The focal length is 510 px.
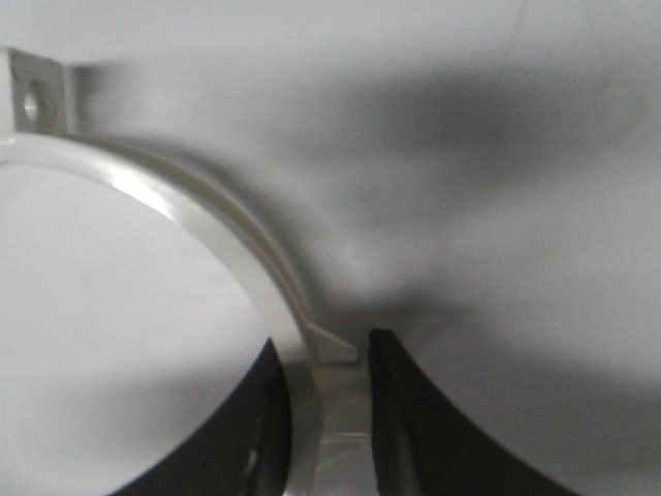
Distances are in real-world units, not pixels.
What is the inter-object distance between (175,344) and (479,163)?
8.8 centimetres

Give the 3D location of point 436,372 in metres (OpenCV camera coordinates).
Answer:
(0.027, 0.034, 0.127)

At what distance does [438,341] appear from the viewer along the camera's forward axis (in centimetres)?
12.6

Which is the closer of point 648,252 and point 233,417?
point 233,417

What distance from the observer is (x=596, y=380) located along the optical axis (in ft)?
0.41

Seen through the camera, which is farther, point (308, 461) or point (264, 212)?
point (264, 212)

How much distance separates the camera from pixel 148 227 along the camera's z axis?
124mm

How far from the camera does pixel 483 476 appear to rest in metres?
0.06

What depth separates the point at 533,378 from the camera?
4.96 inches

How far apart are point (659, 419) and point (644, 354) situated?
0.02 meters

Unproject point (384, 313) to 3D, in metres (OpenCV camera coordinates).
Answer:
(0.014, 0.019, 0.125)

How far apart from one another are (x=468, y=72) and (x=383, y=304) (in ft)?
0.19

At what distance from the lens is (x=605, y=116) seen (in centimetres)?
11.8

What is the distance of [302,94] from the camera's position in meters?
0.12

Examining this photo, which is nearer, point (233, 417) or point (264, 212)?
point (233, 417)

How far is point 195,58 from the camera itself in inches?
4.70

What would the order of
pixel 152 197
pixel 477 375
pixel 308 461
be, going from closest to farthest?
pixel 308 461
pixel 152 197
pixel 477 375

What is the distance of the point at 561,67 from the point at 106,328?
12.7 centimetres

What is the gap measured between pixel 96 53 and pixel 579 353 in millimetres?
136

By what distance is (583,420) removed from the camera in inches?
4.99

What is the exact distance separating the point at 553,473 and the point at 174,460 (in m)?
0.10

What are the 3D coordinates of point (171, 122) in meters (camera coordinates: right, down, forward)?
(-0.037, -0.027, 0.121)

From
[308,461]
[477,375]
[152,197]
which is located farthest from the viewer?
[477,375]
